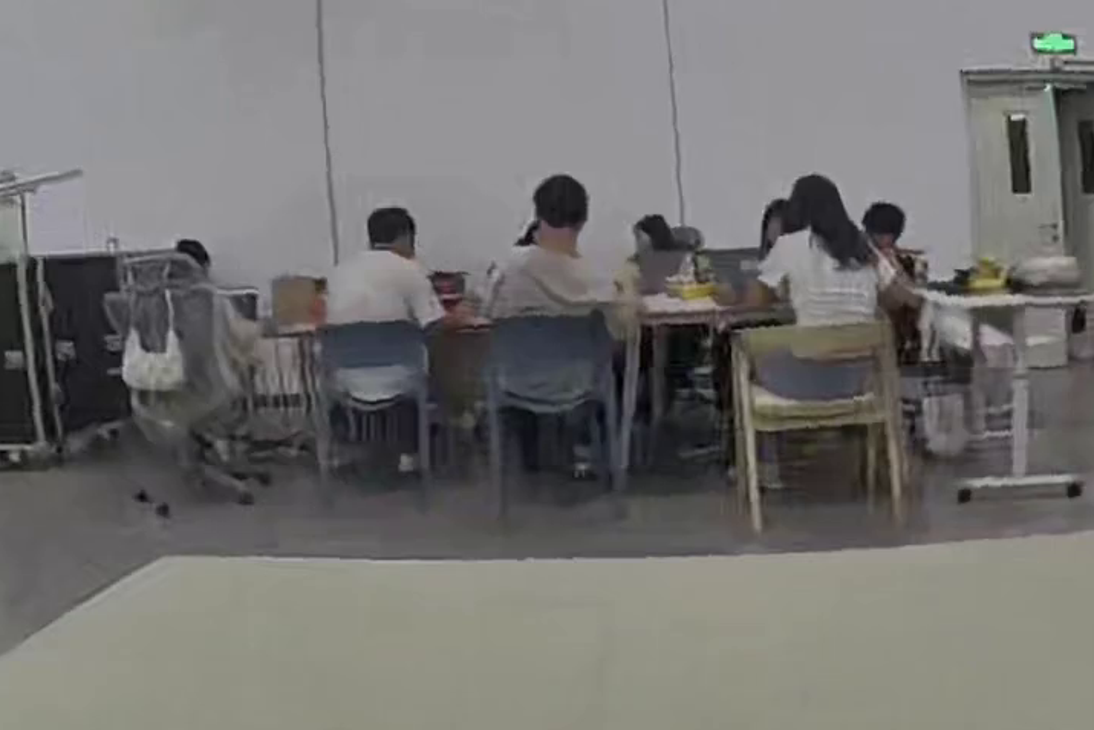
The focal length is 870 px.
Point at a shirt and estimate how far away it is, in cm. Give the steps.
Location: (833, 297)
Edge pixels: (759, 266), (878, 296)
Size in the image = √((878 − 759)² + (296 − 266)²) = 123 px
True size ≈ 42.9 cm
Distance from the camera = focal length × true size ÷ size in the image = 870 × 42.9 ÷ 123 = 303.4 cm
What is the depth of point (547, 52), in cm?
585.4
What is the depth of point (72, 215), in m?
6.605
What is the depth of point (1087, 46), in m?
5.285
